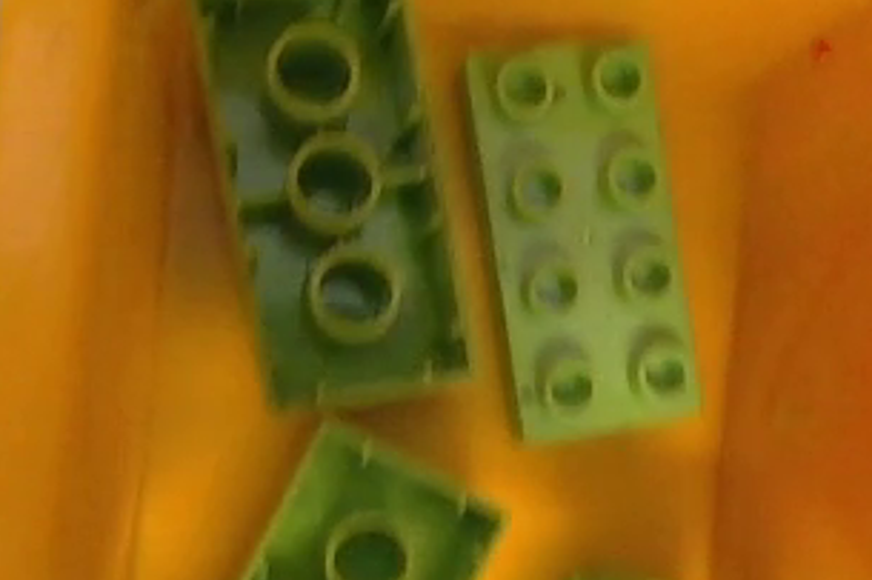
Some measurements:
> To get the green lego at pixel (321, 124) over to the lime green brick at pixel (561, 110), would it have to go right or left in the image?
right
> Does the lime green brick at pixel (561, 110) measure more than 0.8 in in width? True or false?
true
